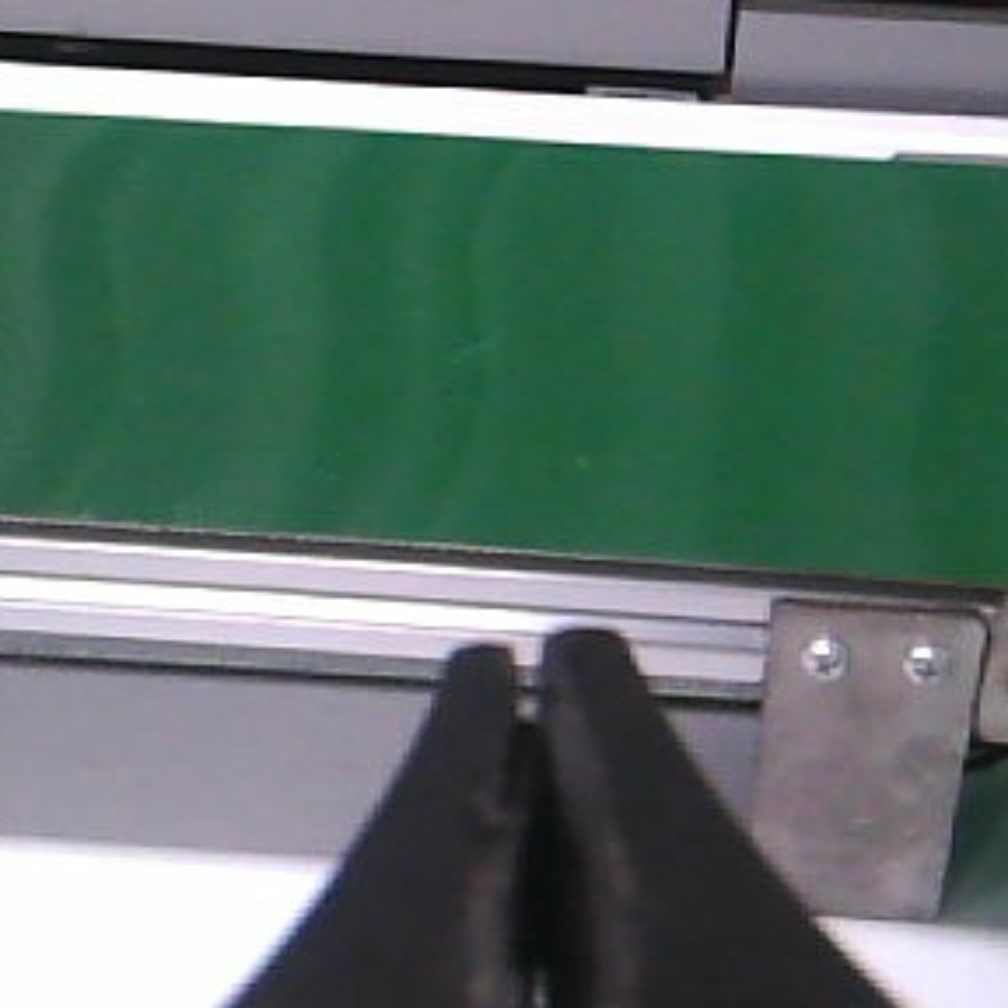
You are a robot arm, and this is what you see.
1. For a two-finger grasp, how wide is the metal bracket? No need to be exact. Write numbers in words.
three centimetres
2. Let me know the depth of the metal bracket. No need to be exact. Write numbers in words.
twenty-seven centimetres
